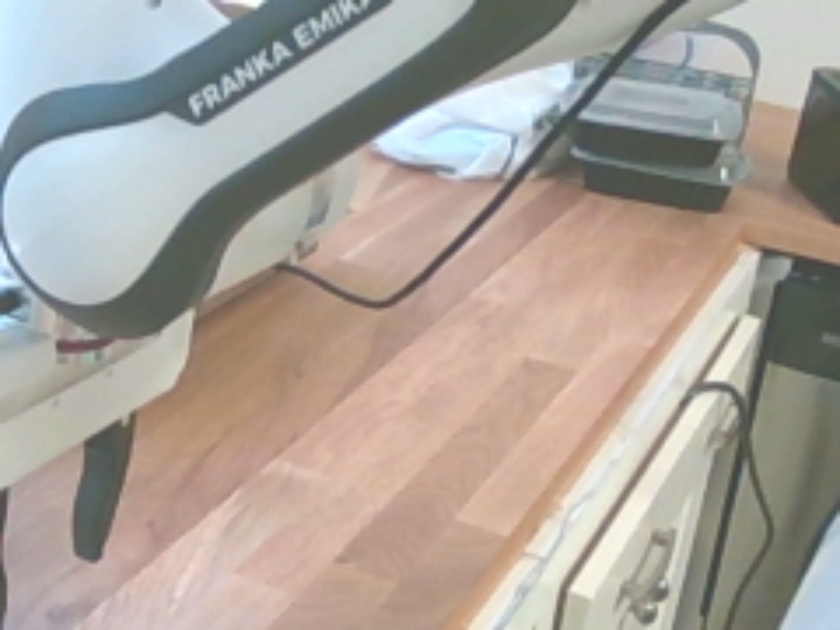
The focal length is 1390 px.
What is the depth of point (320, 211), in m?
0.617
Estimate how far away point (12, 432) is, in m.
0.670
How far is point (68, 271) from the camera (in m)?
0.528
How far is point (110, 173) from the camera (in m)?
0.514
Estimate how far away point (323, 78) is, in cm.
48.7
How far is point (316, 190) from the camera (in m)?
0.607
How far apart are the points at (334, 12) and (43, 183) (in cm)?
13.0
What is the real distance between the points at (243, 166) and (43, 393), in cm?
23.5
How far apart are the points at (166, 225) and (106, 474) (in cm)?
29.6
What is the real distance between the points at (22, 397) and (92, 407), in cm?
5.9
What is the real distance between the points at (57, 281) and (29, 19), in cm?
14.3
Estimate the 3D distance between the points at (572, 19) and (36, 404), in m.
0.341
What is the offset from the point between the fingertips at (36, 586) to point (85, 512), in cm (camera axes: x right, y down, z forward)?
2.2, -3.8, 2.2
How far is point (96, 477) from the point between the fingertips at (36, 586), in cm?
6.8
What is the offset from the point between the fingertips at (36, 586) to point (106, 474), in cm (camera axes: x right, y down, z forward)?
3.8, -6.2, 0.6
